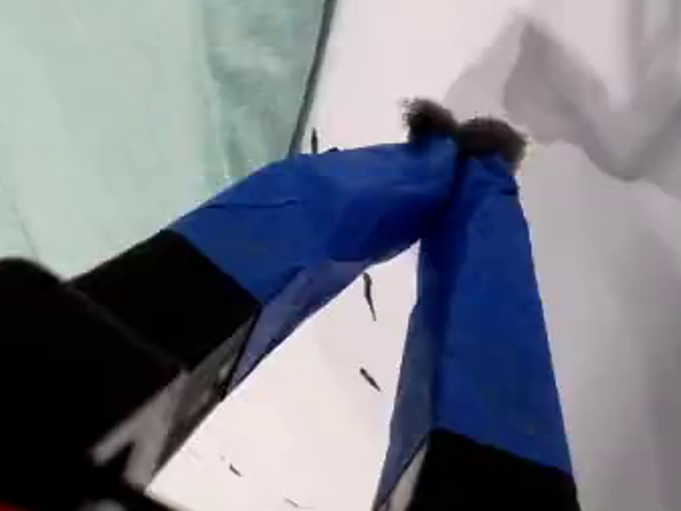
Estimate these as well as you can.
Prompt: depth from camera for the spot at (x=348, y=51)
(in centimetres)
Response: 20.9 cm

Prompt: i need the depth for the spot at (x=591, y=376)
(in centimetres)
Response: 18.4 cm

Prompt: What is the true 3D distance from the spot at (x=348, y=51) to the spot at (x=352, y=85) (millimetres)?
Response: 7 mm

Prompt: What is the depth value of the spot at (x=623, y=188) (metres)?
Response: 0.165 m

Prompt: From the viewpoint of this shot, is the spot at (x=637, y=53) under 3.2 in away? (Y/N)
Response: N

